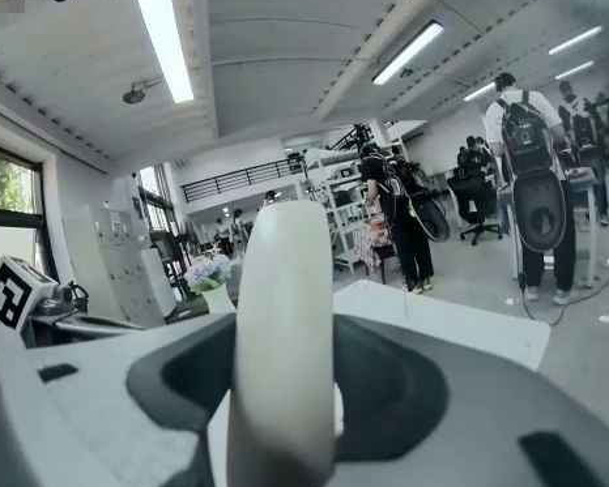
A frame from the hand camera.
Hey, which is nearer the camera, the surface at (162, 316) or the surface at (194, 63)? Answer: surface at (194, 63)
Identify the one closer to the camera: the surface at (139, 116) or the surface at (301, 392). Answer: surface at (301, 392)
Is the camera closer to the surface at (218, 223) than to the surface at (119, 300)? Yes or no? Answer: No.
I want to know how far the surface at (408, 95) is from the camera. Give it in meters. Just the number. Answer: 3.28
